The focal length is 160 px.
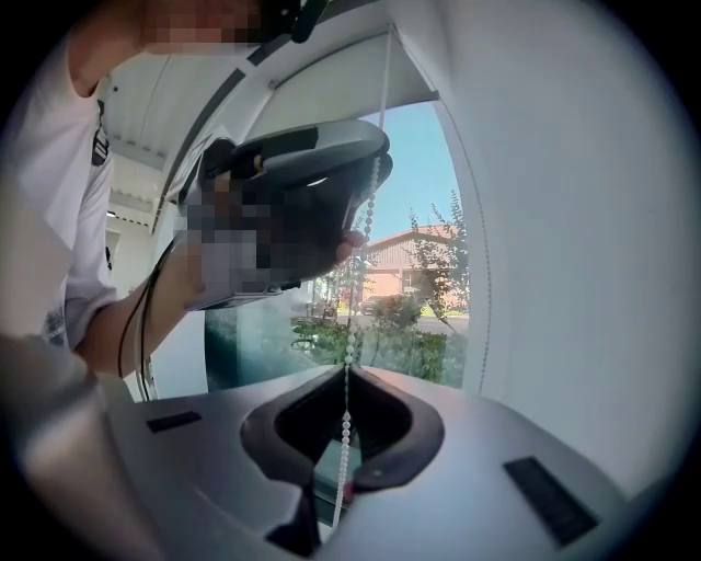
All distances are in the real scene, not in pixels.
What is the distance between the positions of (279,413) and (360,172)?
0.153 m

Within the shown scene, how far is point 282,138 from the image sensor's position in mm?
99

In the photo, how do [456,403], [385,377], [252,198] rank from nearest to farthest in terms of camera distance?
[456,403] < [385,377] < [252,198]

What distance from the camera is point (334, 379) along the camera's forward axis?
0.235 feet

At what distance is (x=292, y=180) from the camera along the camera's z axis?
105mm

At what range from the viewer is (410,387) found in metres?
0.059

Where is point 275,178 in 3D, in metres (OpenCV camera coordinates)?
(-0.055, -0.075, 0.102)

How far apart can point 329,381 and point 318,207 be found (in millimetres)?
121

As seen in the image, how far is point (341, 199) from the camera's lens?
12.4 cm

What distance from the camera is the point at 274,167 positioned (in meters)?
0.099

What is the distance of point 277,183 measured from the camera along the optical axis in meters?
0.105

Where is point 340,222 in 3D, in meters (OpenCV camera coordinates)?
(-0.009, -0.047, 0.129)

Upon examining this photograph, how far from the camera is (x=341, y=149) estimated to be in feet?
0.336

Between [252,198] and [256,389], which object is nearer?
[256,389]

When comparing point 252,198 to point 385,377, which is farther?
point 252,198

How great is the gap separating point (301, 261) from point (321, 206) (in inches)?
1.86

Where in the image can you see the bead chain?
(370, 202)
